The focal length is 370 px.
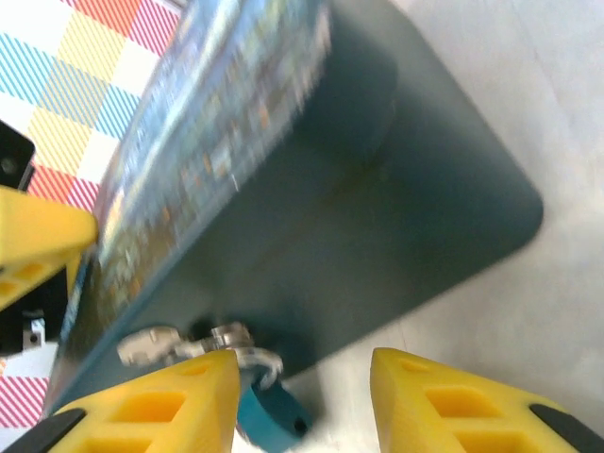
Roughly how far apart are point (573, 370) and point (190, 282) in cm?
8.3

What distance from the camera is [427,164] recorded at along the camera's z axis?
62 mm

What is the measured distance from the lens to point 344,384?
4.89 inches

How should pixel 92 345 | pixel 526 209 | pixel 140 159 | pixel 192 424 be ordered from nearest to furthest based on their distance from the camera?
pixel 192 424 < pixel 526 209 < pixel 92 345 < pixel 140 159

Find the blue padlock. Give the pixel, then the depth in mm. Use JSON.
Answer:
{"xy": [275, 417], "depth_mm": 117}

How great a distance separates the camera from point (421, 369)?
77 mm

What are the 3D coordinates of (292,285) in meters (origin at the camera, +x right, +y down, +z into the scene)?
(-0.001, 0.013, 0.086)

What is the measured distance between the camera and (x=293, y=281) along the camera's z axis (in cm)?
8.4

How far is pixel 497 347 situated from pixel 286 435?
0.07 meters

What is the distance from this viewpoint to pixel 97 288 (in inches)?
5.06

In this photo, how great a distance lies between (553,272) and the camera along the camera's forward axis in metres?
0.09

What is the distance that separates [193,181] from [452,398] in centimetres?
6.7

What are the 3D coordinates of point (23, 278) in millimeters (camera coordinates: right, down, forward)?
(-110, 21, 147)

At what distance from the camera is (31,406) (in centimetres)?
63.7

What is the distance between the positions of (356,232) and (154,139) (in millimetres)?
84

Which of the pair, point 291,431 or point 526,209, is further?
point 291,431

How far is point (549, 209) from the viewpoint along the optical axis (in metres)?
0.09

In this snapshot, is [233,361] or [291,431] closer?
[233,361]
